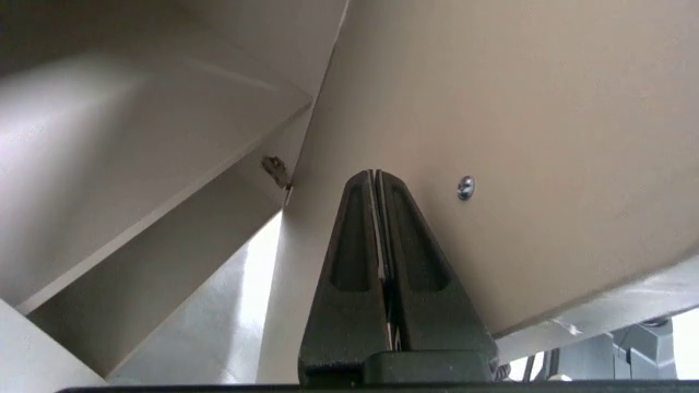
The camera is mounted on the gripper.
The distance from the camera to the spot at pixel (x=240, y=349) comes out to 66.6 cm.
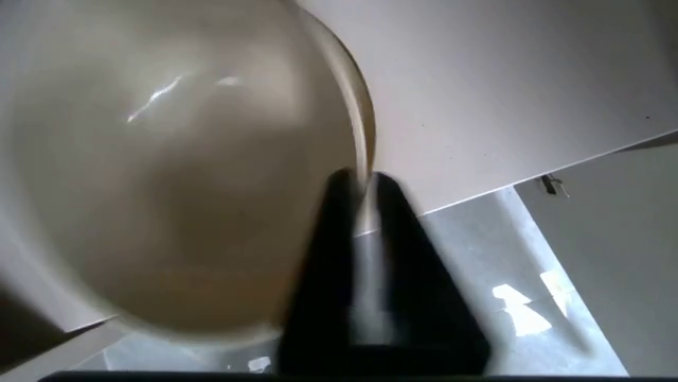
The distance from the camera to the spot at pixel (x=522, y=157) comes out to 18.4 cm.
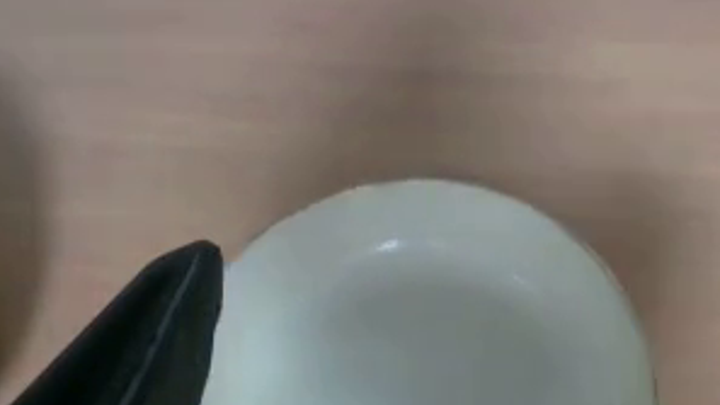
The distance from the camera to the spot at pixel (x=289, y=364) comes out to 27.4 cm.
